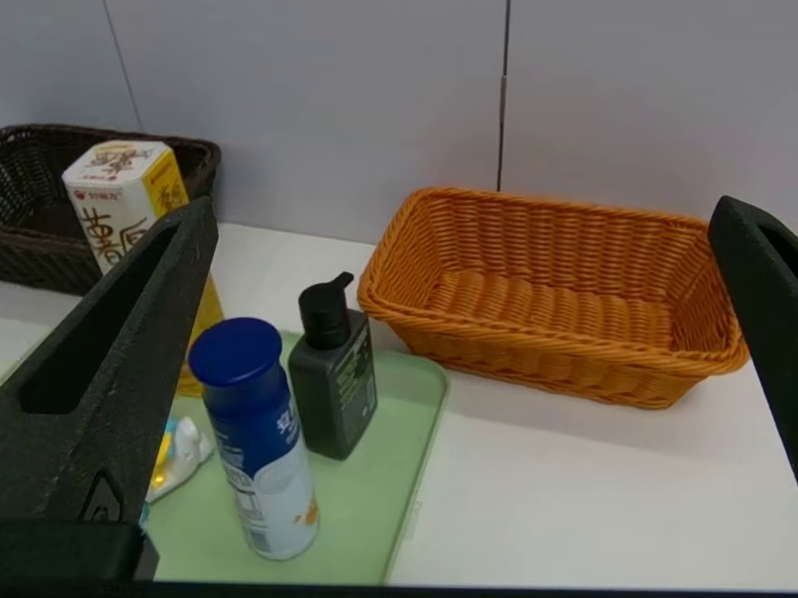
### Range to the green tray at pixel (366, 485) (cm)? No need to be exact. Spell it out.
Forty-seven centimetres.

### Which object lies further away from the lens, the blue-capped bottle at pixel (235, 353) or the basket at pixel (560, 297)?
The basket.

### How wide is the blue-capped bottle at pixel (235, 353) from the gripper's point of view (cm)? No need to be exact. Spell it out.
Five centimetres.

